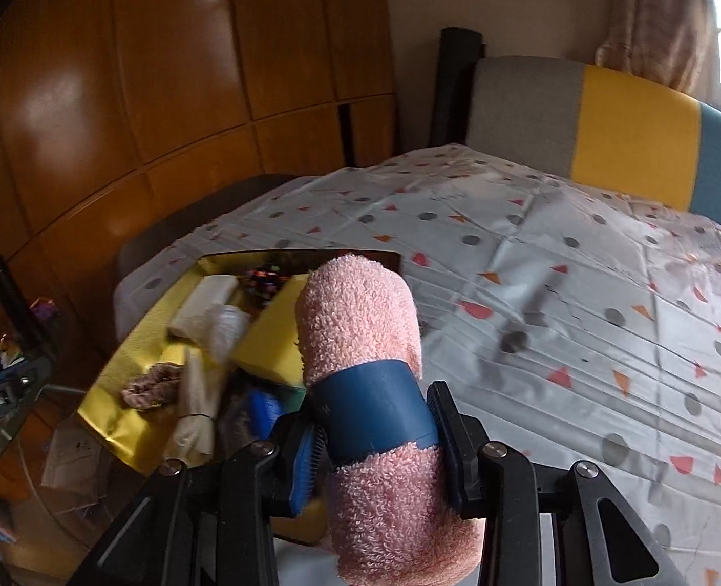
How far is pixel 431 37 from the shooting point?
1001 millimetres

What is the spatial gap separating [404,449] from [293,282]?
22.1 cm

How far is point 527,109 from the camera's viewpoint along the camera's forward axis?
73.5 centimetres

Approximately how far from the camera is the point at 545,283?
0.338m

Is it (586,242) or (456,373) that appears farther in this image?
(586,242)

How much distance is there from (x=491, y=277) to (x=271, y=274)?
254 mm

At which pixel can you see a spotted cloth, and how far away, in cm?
(585, 307), 29.4 cm

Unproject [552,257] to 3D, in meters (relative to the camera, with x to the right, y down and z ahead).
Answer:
(0.266, -0.052, 0.378)

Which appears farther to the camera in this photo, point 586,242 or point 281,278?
point 586,242

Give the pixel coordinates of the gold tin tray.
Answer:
(124, 353)

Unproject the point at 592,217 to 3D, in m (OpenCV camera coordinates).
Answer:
(0.416, -0.143, 0.447)

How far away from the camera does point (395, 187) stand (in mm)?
619

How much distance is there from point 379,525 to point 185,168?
99.4 cm

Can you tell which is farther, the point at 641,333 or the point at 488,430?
the point at 641,333

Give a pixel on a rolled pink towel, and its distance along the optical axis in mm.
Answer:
[364, 328], 100 mm

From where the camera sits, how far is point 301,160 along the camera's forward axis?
109.1 centimetres

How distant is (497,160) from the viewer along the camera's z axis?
0.706 metres

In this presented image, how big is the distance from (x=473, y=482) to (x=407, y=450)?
0.021 meters

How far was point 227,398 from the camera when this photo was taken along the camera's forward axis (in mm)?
240

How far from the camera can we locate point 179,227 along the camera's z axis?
0.667m
